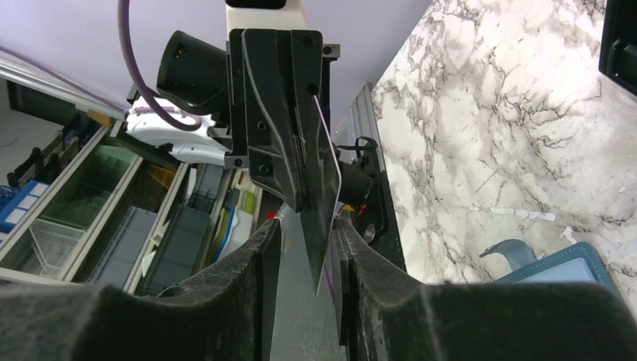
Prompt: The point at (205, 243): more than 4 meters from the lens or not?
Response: no

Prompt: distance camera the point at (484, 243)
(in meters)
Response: approx. 0.306 meters

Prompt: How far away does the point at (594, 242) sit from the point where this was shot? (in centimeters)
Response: approx. 22.2 centimeters

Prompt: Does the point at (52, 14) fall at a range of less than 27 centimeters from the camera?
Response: no

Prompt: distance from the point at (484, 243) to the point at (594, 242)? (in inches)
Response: approx. 3.6 inches

